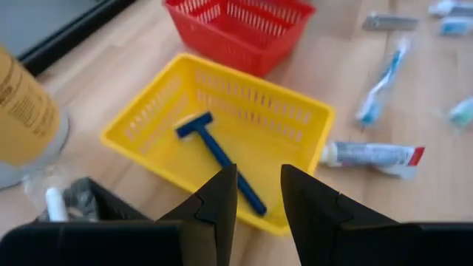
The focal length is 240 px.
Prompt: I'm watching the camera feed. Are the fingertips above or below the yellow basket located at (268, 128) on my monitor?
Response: below

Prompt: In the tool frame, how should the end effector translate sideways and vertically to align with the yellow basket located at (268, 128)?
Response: 20 mm to the right, then 21 mm down

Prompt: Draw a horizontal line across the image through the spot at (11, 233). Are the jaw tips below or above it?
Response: above

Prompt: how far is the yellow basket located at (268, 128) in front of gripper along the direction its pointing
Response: 133 mm

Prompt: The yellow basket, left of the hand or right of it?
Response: right

